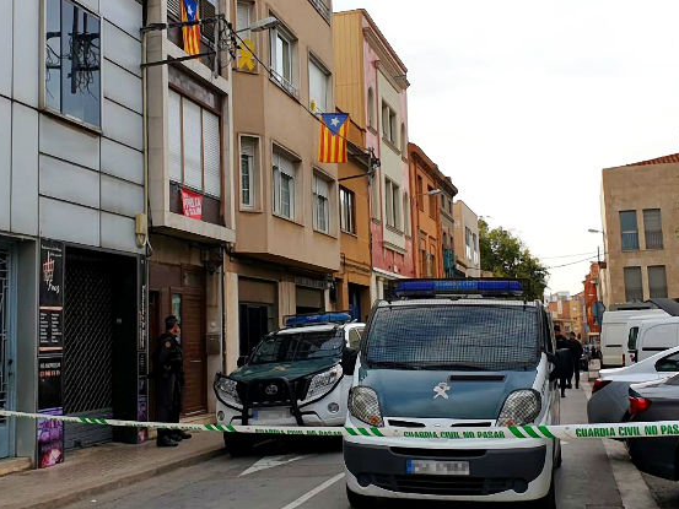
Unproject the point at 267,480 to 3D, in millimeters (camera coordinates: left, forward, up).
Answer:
(853, 11274, -2641)

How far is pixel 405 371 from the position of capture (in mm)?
9150

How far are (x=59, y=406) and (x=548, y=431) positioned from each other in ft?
26.2

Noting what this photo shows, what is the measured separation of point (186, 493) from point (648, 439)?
4939 millimetres

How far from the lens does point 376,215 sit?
116ft

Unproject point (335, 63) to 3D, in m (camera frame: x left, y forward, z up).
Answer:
(0.14, 35.30, 7.09)

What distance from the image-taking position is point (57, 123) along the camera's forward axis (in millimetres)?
13767

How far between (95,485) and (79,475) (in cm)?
104

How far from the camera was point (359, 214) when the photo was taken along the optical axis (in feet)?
104

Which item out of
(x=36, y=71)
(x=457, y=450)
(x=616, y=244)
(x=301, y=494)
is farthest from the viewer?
(x=616, y=244)

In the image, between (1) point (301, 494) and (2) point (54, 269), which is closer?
(1) point (301, 494)

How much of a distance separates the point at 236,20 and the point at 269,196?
4.15 metres

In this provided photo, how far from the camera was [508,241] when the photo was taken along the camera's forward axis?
80.4 m

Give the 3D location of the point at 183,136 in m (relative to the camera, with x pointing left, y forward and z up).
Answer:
(2.96, 17.99, 2.24)

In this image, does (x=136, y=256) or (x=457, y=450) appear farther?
(x=136, y=256)

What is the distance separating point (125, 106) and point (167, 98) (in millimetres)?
1134

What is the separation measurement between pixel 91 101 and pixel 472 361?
8.32 meters

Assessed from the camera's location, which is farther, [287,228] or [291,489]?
[287,228]

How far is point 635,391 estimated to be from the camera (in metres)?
9.27

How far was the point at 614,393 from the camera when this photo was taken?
456 inches

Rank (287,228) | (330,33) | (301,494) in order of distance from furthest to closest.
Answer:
(330,33)
(287,228)
(301,494)

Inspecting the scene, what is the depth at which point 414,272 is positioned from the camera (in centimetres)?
4257

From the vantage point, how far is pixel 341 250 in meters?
29.5
